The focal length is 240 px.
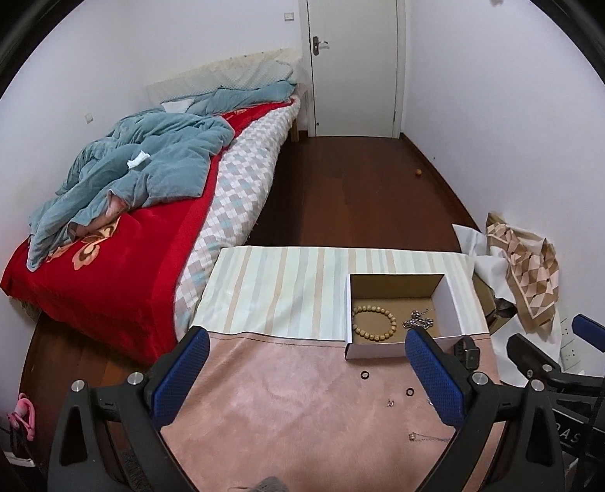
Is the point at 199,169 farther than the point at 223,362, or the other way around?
the point at 199,169

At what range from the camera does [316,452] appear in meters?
0.240

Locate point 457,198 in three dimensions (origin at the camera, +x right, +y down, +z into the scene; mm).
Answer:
(980, -314, 1267)

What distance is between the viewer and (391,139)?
214.9 cm

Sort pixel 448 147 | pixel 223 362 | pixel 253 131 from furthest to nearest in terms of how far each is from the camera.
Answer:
pixel 448 147 > pixel 253 131 > pixel 223 362

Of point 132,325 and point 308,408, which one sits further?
point 132,325

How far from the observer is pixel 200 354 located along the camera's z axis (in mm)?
93

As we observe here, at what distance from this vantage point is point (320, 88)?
1862 millimetres

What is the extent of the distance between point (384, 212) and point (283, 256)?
3.183 feet

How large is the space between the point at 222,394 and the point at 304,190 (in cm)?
134.6

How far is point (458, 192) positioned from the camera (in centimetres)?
124.5

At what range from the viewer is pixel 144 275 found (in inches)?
16.35

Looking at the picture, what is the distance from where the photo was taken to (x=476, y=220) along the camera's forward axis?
3.514ft

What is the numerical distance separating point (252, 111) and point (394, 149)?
52.24 inches

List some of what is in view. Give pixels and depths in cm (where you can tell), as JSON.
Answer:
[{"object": "open cardboard box", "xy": [442, 311], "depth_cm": 35.5}, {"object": "bed", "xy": [121, 235], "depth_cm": 52.4}, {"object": "wooden bead bracelet", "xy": [373, 323]}, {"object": "silver chain bracelet", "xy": [419, 320]}, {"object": "black smartwatch", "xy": [468, 350], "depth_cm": 27.6}, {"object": "striped cloth", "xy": [281, 289], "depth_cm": 44.8}]

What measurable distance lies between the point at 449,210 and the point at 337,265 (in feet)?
4.038

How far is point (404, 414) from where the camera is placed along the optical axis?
10.42 inches

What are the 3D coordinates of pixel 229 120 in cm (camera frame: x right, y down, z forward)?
(-43.7, -75.8, 125.0)
